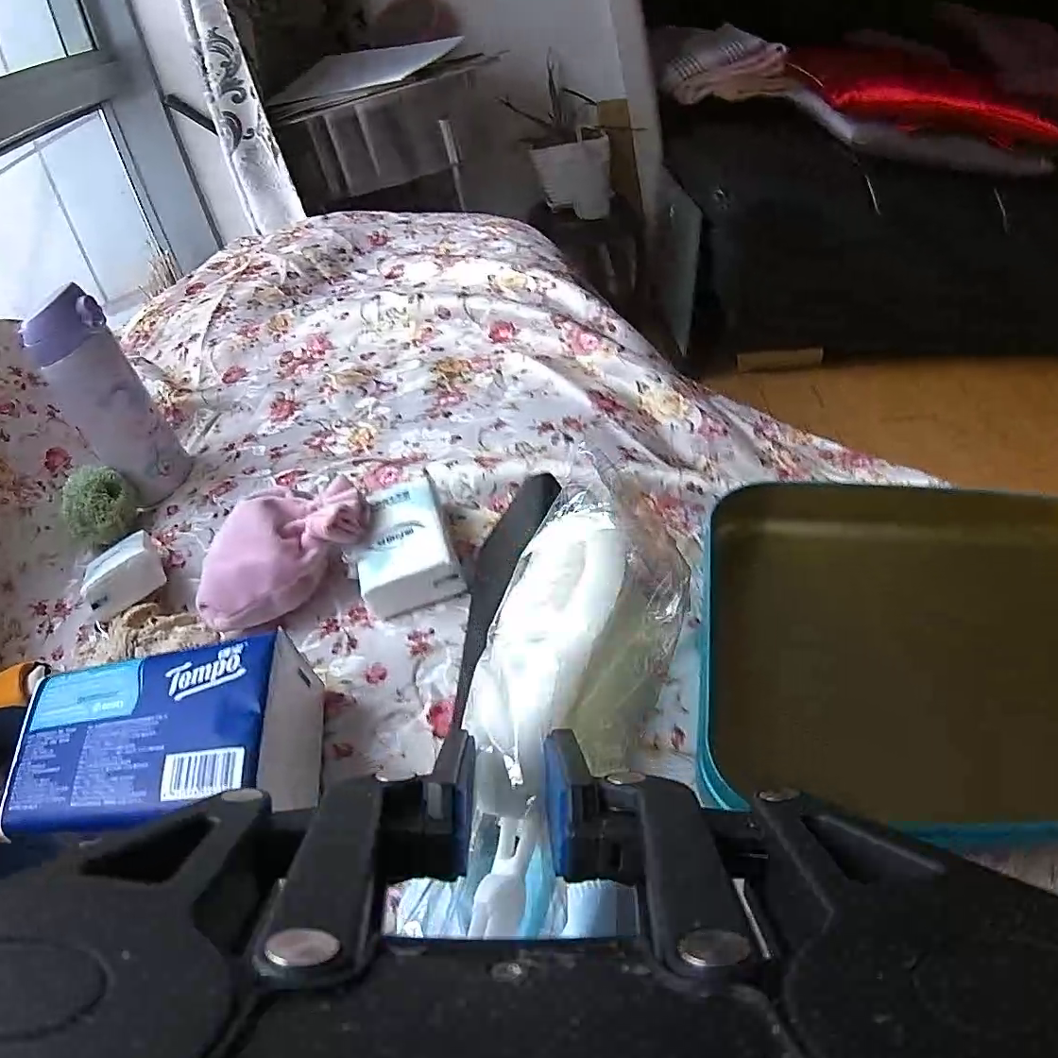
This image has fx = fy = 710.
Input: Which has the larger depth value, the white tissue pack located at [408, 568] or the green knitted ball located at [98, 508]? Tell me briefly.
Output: The green knitted ball is deeper.
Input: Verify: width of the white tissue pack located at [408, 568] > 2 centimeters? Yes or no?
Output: yes
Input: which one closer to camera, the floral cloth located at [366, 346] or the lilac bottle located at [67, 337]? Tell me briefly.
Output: Looks like the lilac bottle.
